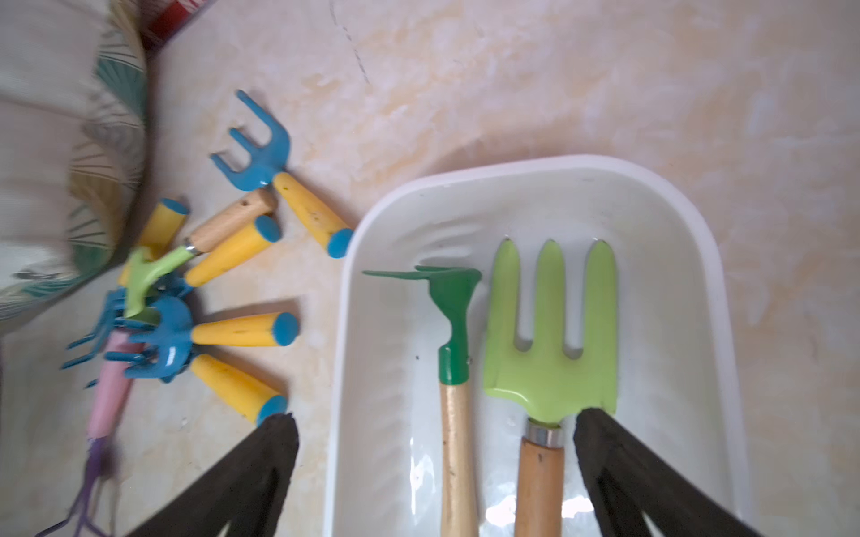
**is the claw on the right of the green rake at (454, 301)? Return JSON.**
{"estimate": false}

**Would the lime fork at (554, 368) be too far for the gripper if its fingertips can move just 0.15 m? Return JSON.**
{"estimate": false}

**Would a 0.05 m advance of the gripper leave its fingertips short of the spot where they're even with the green rake at (454, 301)? Return JSON.**
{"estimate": true}

